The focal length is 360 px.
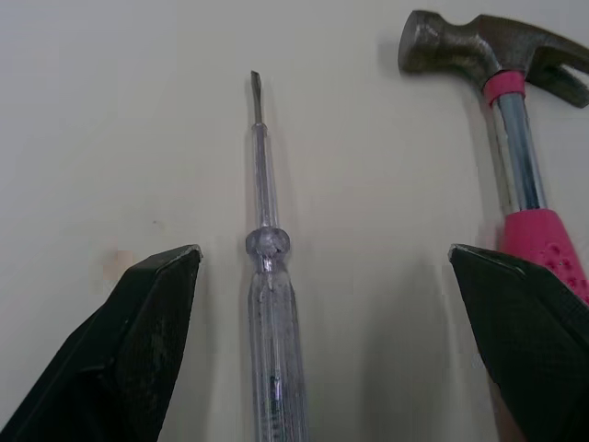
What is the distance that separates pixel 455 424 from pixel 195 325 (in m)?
0.074

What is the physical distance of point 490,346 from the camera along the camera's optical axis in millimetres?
81

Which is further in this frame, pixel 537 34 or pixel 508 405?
pixel 537 34

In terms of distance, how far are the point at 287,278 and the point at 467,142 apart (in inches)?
3.08

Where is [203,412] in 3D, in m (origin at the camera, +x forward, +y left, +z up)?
(0.093, 0.024, -0.050)

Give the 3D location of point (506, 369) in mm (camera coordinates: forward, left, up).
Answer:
(75, -44, -31)

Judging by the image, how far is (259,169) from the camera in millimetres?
117

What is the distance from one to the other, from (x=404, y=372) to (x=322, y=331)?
0.081 ft

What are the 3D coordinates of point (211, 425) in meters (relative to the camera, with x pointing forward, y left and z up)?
(0.092, 0.022, -0.052)

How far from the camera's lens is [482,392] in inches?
3.77

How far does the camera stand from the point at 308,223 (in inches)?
4.42

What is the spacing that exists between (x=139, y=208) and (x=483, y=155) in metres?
0.115

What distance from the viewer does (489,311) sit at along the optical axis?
81mm

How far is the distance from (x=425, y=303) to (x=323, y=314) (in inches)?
1.17

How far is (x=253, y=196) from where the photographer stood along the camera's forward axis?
0.378 ft

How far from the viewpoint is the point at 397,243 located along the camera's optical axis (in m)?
0.110

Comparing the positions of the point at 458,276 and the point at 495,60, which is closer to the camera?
the point at 458,276

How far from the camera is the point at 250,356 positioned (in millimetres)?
98

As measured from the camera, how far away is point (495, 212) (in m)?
0.115

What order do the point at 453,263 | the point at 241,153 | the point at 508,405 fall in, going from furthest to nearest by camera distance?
the point at 241,153
the point at 453,263
the point at 508,405

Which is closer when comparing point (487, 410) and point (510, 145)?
point (487, 410)

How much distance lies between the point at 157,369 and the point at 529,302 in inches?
2.85

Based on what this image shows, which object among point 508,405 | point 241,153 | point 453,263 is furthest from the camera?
point 241,153
